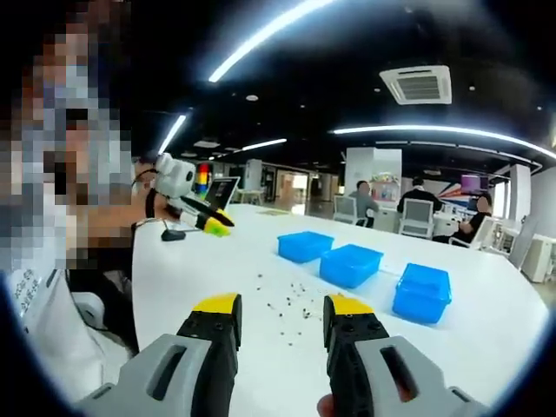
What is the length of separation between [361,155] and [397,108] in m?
2.06

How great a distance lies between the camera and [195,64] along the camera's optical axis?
178.5 cm

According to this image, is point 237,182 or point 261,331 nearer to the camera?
point 261,331

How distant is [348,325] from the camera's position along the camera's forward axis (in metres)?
0.07

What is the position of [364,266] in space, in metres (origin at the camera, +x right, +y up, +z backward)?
(0.191, -0.130, -0.383)

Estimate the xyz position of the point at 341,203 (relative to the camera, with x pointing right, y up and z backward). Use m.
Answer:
(1.007, 0.107, -2.991)

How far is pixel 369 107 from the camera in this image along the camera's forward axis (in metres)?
2.57

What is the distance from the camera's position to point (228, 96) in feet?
9.25

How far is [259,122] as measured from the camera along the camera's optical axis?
395.5 cm

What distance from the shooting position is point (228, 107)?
3.23m

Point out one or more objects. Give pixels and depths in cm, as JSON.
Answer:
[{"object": "laptop", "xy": [228, 193], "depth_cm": 87.4}]

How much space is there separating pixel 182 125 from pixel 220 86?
6.895 ft

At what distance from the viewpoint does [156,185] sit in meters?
0.28

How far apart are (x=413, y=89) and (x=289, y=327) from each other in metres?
2.73

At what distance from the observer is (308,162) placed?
4599 millimetres

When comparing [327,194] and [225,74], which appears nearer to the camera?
[225,74]

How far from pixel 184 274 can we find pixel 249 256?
0.21 meters

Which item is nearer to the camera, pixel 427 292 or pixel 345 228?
pixel 427 292
